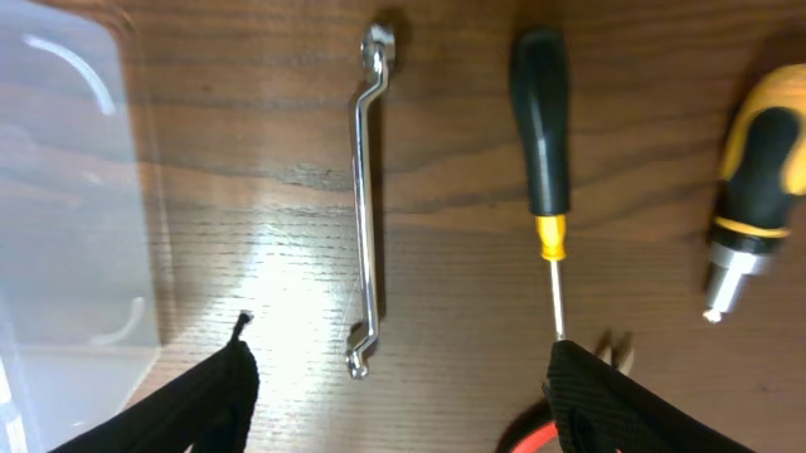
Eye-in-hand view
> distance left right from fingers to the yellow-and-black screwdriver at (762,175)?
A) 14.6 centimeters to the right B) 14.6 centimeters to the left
A) 14.6 centimeters to the right
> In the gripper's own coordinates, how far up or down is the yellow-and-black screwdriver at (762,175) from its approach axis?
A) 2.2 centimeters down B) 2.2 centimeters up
B) 2.2 centimeters up
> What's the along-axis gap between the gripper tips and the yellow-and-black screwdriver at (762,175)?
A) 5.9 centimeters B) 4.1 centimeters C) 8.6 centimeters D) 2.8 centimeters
C) 8.6 centimeters
